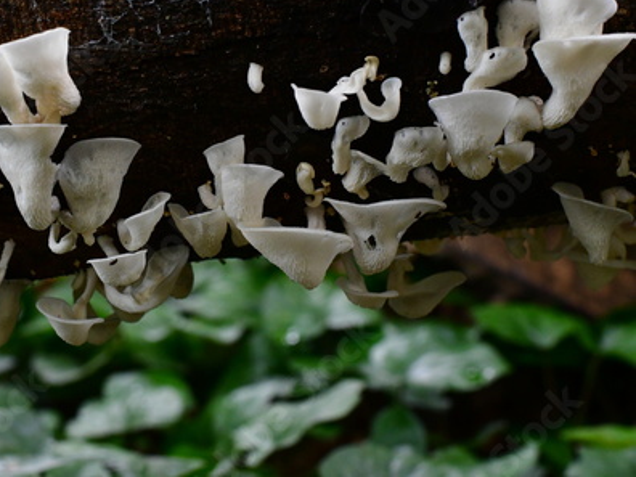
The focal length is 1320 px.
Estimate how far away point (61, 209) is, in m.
0.339
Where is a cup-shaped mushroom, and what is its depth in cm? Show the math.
Pixel: (379, 228)
Endpoints: (354, 241), (437, 201)
Span in the image = √((437 − 354)² + (241 − 201)²) = 92 px
Real span ≈ 2.4 cm
Distance from the camera = focal length × real span ÷ span in the image = 1320 × 2.4 ÷ 92 = 34.4 cm
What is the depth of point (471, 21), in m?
0.324
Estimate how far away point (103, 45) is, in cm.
33.1
